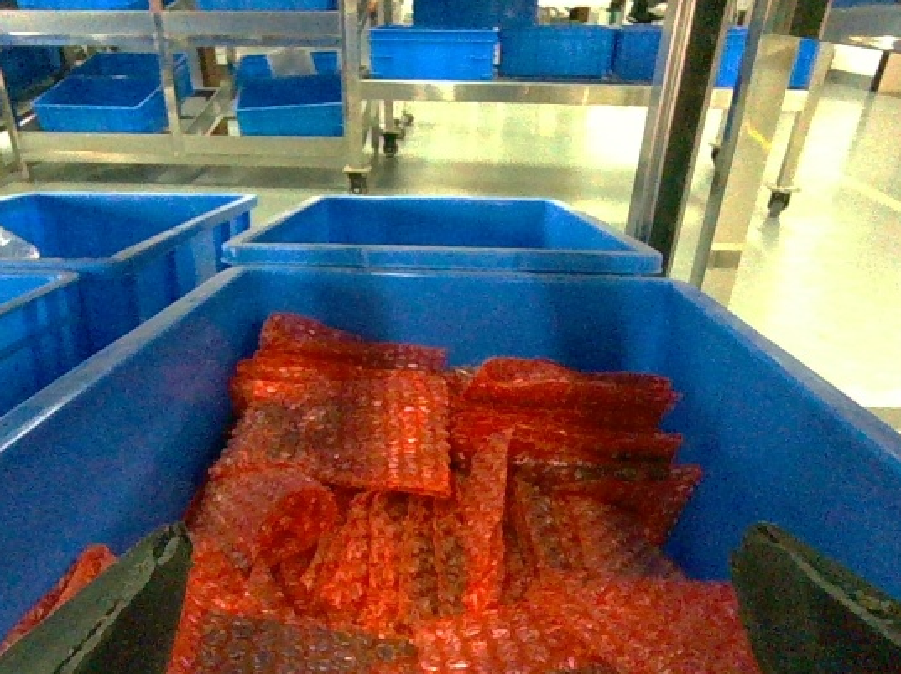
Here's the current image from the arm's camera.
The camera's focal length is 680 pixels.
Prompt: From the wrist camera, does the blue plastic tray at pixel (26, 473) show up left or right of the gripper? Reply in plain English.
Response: I'd say left.

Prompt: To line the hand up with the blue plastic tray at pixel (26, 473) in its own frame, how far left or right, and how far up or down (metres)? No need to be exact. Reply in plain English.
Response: You'd move 0.15 metres to the left and 0.08 metres down.

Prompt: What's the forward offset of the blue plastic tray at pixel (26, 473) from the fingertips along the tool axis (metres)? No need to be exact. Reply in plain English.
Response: It's 0.13 metres.

